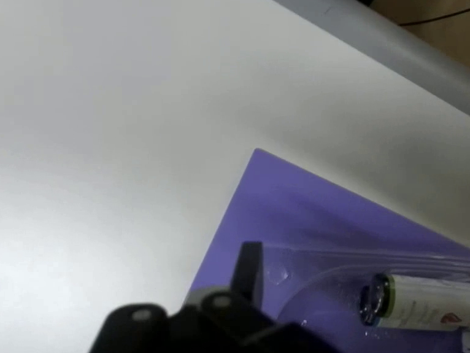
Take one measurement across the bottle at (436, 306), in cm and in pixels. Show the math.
True size ≈ 2.9 cm
Edges: (435, 330), (438, 280)
Size in the image = √((438 − 435)² + (330 − 280)²) = 50 px
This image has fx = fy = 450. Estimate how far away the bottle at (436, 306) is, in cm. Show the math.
Depth = focal length × true size / size in the image = 450 × 2.9 / 50 = 26.1 cm
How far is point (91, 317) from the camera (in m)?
0.254
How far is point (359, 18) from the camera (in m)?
0.294
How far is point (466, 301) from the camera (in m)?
0.247
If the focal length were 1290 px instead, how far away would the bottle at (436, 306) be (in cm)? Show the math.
Depth = focal length × true size / size in the image = 1290 × 2.9 / 50 = 74.8 cm
